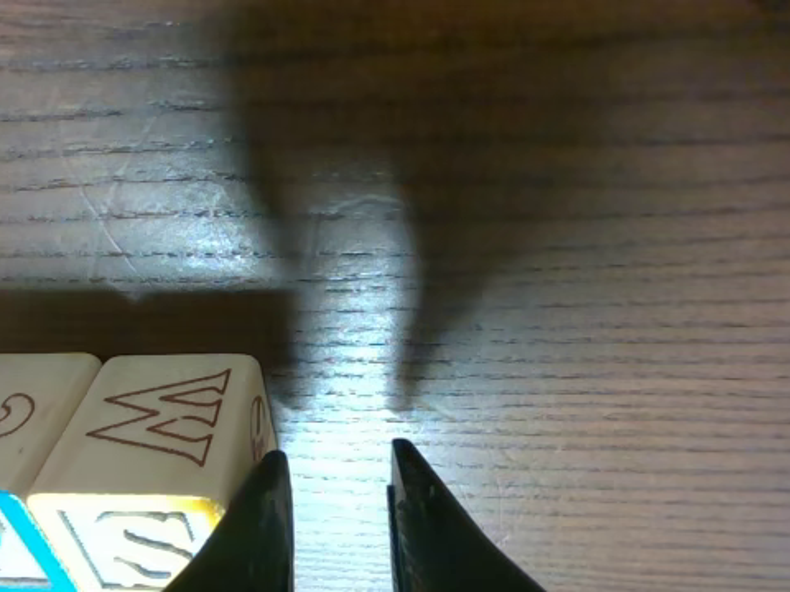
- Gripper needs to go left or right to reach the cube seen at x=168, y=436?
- left
